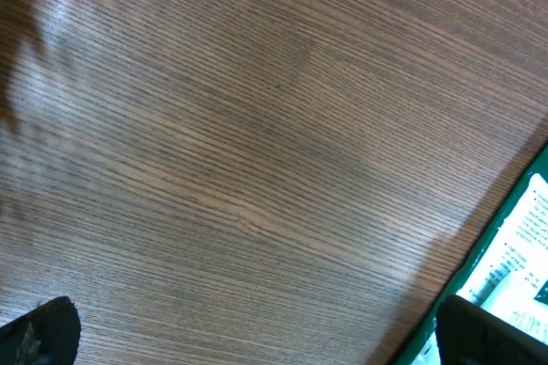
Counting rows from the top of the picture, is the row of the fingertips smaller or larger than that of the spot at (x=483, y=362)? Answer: The row number is smaller for the fingertips.
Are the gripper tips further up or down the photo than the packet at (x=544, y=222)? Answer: The gripper tips are further down in the photo.
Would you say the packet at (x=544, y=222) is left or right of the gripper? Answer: Right for the packet at (x=544, y=222).
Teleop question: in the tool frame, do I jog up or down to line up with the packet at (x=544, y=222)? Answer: It's down in the gripper's frame.
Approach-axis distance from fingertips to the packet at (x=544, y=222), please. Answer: Estimated 10.2 centimeters.
